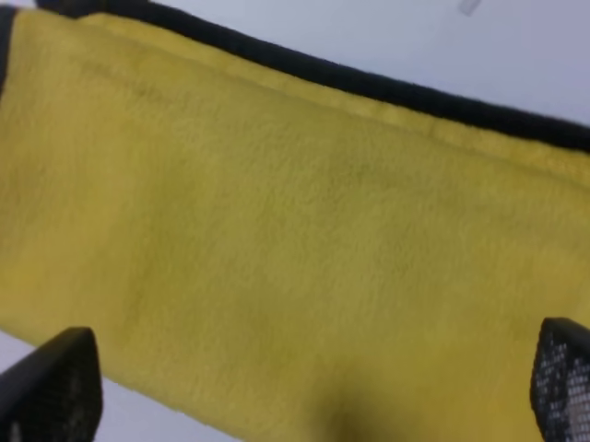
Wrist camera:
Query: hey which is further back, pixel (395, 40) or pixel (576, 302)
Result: pixel (395, 40)
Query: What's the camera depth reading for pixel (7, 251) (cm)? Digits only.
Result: 22.3
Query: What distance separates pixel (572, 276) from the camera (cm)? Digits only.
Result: 18.8
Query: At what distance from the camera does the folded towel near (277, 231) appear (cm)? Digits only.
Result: 20.9
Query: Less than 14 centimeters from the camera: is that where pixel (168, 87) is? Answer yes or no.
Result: No
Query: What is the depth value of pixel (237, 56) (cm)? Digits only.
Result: 22.7
